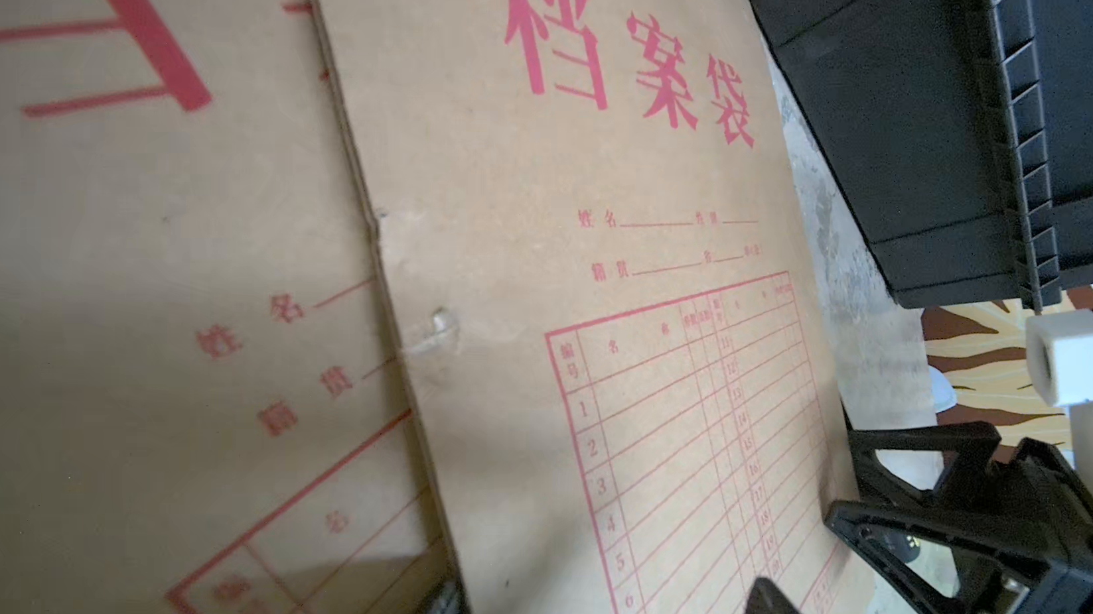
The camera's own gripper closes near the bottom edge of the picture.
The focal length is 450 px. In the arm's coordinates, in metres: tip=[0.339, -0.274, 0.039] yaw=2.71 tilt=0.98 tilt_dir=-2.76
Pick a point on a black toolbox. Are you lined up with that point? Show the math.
Black toolbox: at (1006, 93)
Going straight down, the gripper lands at: (554, 585)
Error right in the picture ≈ 0.232 m
Error up in the picture ≈ 0.206 m
Picture right, in the arm's axes = (cos(yaw), sin(yaw)) = (cos(2.71), sin(2.71)) = (-0.908, 0.418)
Picture up, in the arm's axes = (-sin(yaw), cos(yaw)) = (-0.418, -0.908)
Move = error right * picture right + error up * picture up = 0.232 * (-0.908, 0.418) + 0.206 * (-0.418, -0.908) = (-0.297, -0.090) m
Target = tip + move = (0.339, -0.274) + (-0.297, -0.090) = (0.042, -0.364) m
Length of the move = sqrt((-0.297)^2 + (-0.090)^2) = 0.310 m
Lined up (within 0.02 m)? 0.310 >= 0.02, so no
